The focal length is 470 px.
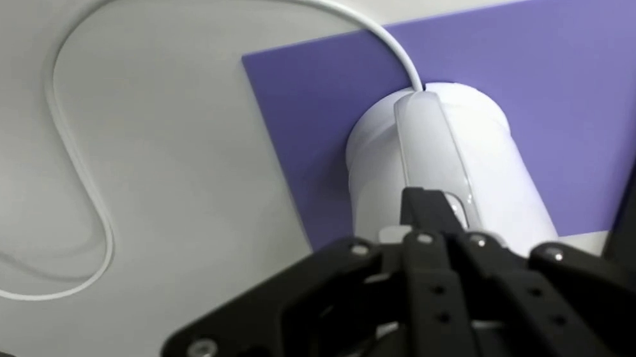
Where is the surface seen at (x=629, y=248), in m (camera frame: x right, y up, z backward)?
(0.316, -0.071, -0.462)

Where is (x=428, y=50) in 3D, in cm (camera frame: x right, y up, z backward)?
(7.8, 9.1, -32.6)

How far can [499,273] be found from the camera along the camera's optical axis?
10.3 cm

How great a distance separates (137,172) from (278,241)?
14.9cm

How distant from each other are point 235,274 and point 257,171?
15.4cm

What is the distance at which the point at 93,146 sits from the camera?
39.5cm

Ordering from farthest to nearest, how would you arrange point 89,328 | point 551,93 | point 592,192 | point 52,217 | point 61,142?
point 89,328, point 52,217, point 592,192, point 61,142, point 551,93

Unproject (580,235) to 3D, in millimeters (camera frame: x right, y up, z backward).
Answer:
(263, -58, -460)

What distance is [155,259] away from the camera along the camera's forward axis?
0.496 metres

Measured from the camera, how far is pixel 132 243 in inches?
18.84

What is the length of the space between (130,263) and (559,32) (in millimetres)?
449

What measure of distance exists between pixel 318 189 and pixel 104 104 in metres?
0.185

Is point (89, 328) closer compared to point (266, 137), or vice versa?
point (266, 137)

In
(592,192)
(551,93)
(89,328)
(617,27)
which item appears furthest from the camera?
(89,328)

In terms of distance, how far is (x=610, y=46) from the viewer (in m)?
0.320

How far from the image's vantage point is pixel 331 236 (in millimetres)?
464

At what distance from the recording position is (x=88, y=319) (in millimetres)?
576

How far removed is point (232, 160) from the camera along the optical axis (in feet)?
1.317

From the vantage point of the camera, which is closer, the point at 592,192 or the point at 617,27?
the point at 617,27

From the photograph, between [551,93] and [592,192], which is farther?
[592,192]

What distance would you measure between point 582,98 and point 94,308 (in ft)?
1.798

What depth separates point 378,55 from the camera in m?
0.329

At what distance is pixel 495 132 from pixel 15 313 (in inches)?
22.48
